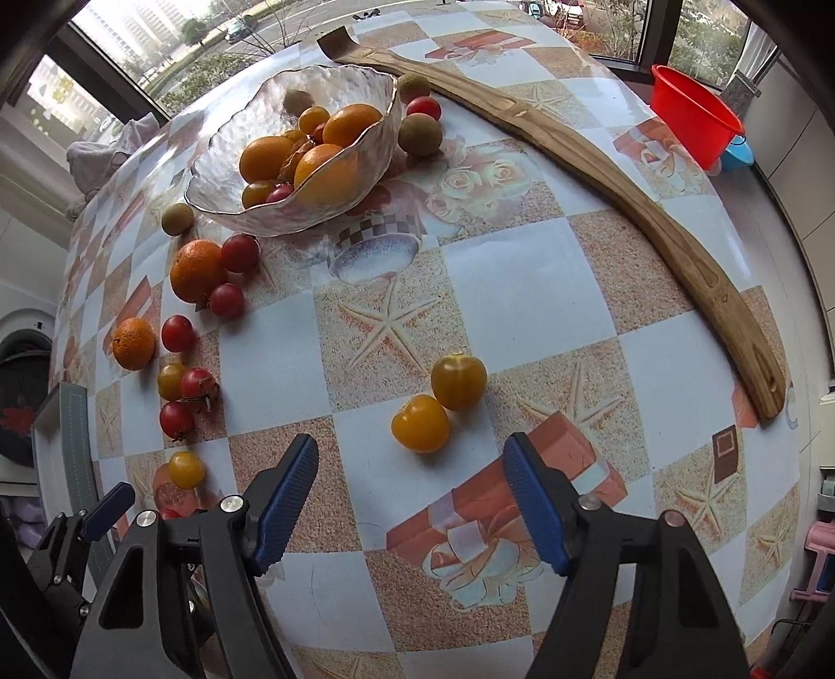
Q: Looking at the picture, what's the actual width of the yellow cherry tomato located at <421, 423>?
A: 2.1 cm.
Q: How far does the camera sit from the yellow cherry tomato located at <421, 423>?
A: 11.5 cm.
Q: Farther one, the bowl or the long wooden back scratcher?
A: The long wooden back scratcher.
